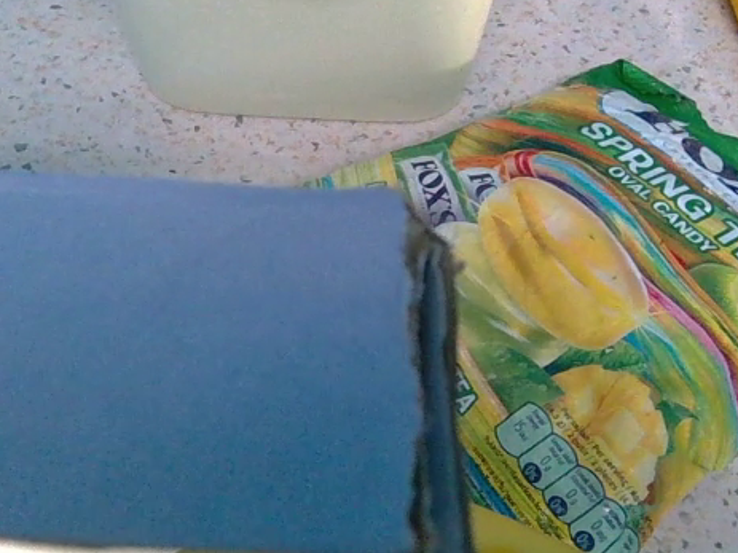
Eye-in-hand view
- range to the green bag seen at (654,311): 14.7 cm
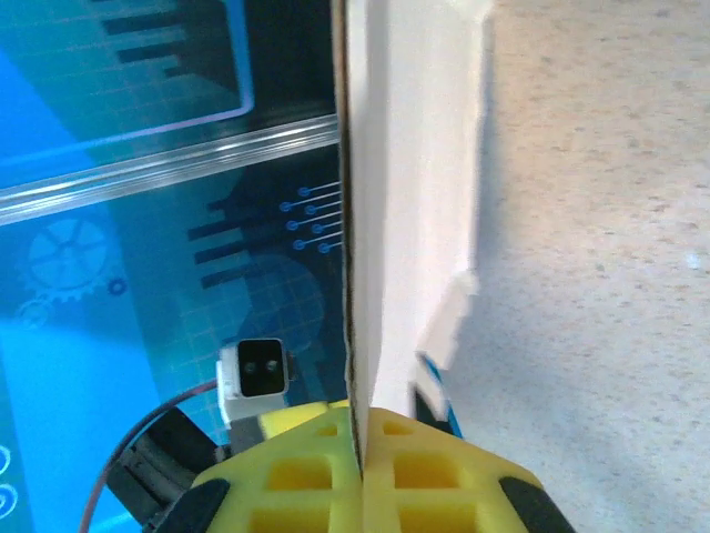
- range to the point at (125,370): 65.5 cm
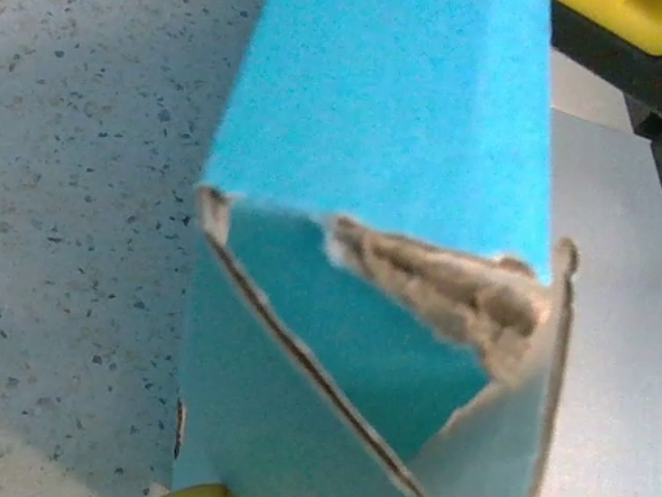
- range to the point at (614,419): 22.0 cm
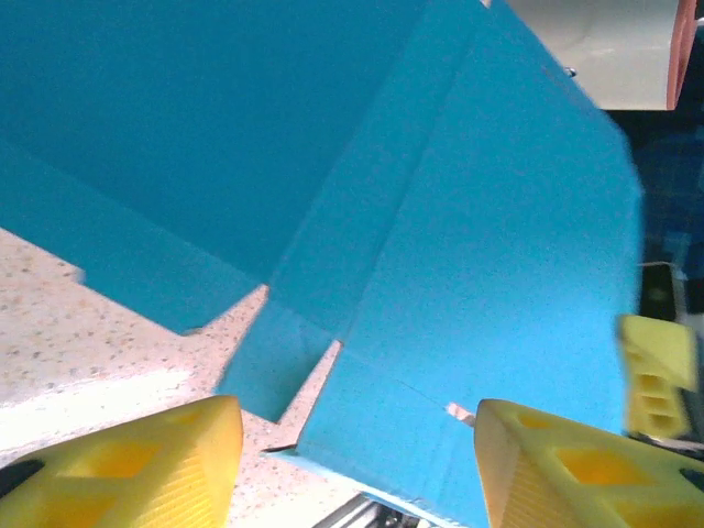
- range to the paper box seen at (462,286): 14.7 cm
